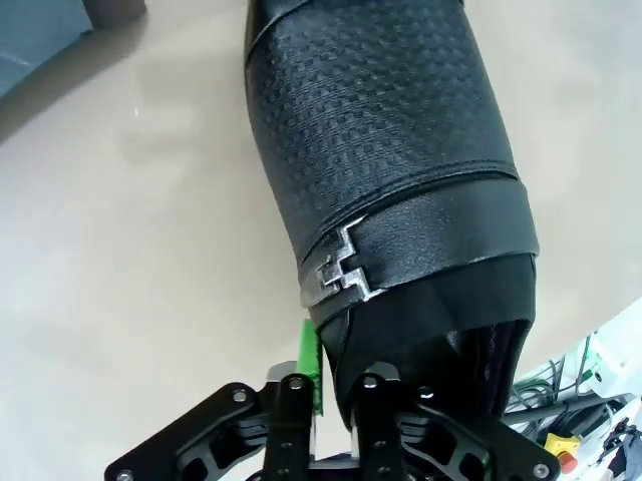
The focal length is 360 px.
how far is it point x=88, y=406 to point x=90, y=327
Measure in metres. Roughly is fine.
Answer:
0.08 m.
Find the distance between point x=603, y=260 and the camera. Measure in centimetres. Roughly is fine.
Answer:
22 cm.
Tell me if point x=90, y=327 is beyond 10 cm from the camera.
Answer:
Yes.
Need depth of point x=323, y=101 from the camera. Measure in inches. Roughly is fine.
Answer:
4 in.
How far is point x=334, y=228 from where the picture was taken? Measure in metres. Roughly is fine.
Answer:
0.11 m.
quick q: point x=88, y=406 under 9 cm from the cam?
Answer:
No.
